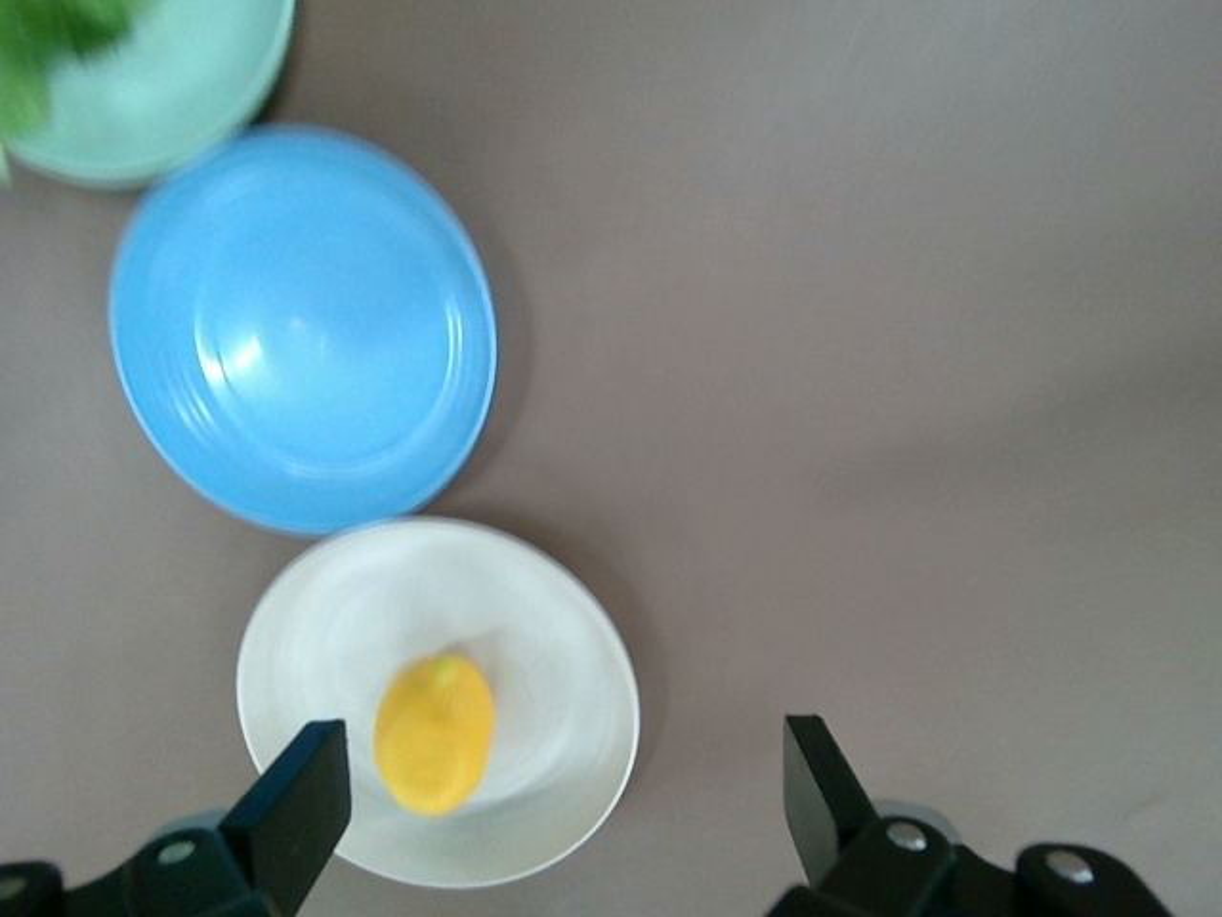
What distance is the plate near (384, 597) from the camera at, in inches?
16.0 in
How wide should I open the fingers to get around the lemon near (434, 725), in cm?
6.1 cm
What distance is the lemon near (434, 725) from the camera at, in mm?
382 mm
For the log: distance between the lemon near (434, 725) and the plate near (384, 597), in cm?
7.5 cm
